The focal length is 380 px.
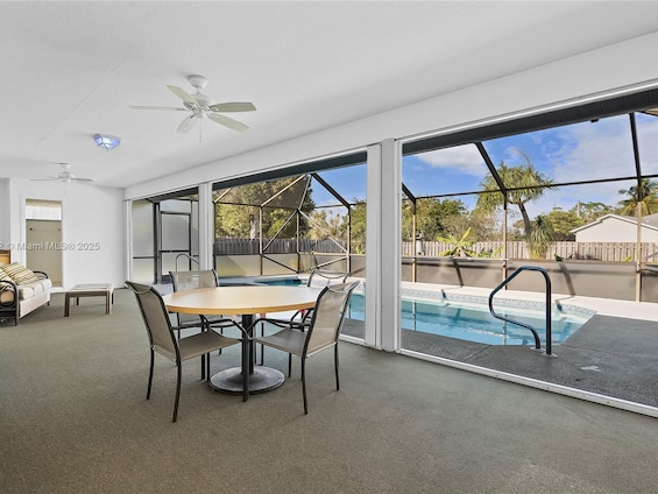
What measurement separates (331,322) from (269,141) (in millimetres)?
3250

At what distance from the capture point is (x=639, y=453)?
2106 millimetres

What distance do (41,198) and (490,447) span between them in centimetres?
957

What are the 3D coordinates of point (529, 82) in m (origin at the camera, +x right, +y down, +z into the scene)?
(1.57, -1.30, 3.04)

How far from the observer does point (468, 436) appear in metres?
2.26

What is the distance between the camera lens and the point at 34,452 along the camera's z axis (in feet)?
6.67

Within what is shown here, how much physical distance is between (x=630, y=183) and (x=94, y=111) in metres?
8.53

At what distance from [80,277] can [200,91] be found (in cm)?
739

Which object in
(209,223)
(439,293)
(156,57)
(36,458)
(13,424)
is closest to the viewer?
(36,458)

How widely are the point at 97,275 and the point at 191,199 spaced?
2.96m

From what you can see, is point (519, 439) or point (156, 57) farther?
point (156, 57)

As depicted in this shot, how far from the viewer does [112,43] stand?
2.58 m

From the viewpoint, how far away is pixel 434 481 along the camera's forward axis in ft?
5.99

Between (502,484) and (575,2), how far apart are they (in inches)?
104

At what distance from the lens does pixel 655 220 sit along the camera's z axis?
7.01 metres

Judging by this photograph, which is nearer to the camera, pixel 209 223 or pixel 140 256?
pixel 209 223

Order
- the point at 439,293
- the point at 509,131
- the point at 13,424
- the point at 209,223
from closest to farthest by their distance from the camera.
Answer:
the point at 13,424
the point at 509,131
the point at 209,223
the point at 439,293

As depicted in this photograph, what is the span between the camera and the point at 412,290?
8.57m

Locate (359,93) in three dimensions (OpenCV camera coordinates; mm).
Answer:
(277, -1415, 3542)

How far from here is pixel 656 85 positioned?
2.54 metres

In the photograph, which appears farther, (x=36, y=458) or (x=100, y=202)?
(x=100, y=202)

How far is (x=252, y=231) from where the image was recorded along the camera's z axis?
1178 cm

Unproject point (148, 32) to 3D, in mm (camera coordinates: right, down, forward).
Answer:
(-1160, -1379, 2437)
